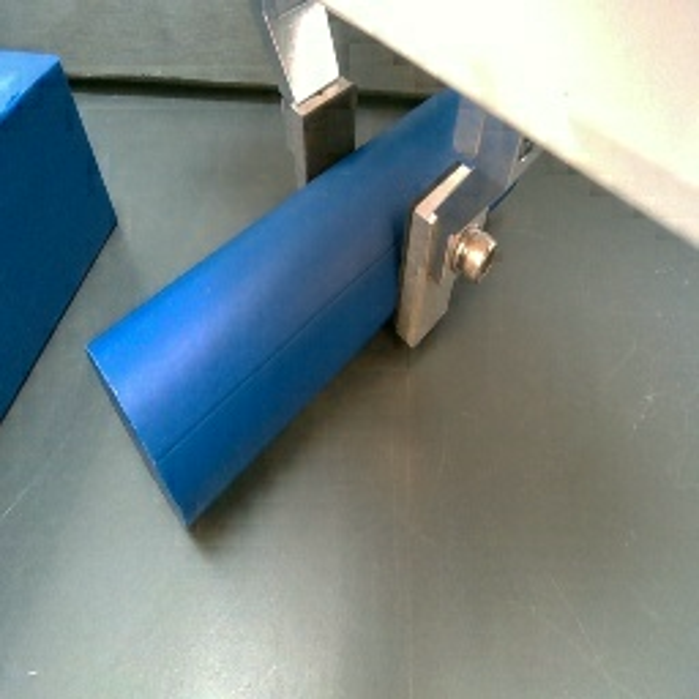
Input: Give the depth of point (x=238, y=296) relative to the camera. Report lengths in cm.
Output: 11
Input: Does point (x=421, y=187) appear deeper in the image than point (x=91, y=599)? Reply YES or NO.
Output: YES
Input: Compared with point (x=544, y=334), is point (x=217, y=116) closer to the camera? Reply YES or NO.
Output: NO
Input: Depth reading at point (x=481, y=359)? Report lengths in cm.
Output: 14
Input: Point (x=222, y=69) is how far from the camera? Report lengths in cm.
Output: 23
